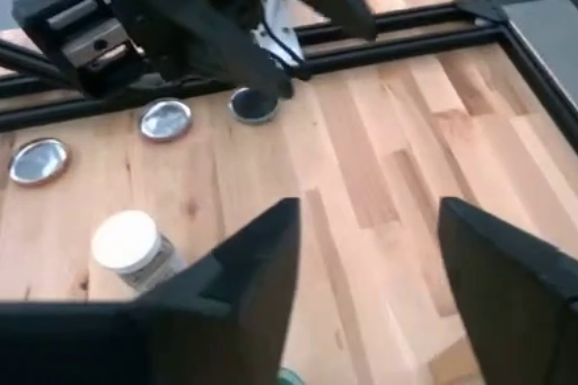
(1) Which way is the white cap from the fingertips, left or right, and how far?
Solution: Left by 16.0 centimetres.
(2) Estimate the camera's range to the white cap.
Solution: Around 31.2 centimetres.
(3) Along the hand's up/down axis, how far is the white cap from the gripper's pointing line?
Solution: Down by 11.7 centimetres.
